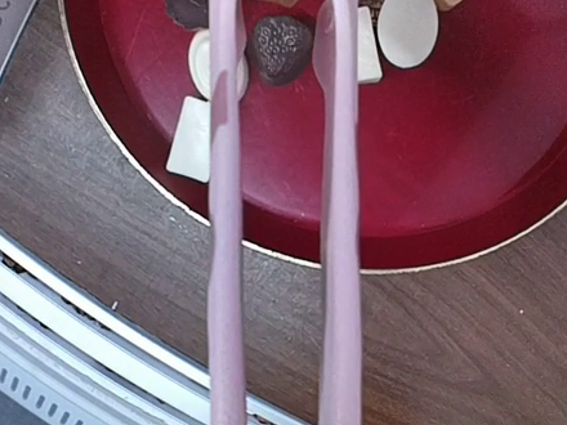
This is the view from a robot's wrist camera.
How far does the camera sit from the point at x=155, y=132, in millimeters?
approx. 208 millimeters
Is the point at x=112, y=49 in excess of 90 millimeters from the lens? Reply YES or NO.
YES
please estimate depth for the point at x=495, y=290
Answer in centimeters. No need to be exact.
approx. 24 centimeters
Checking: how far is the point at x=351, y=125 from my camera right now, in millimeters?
approx. 76 millimeters
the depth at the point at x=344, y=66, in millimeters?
approx. 79 millimeters
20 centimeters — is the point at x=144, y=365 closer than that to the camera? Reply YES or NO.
NO
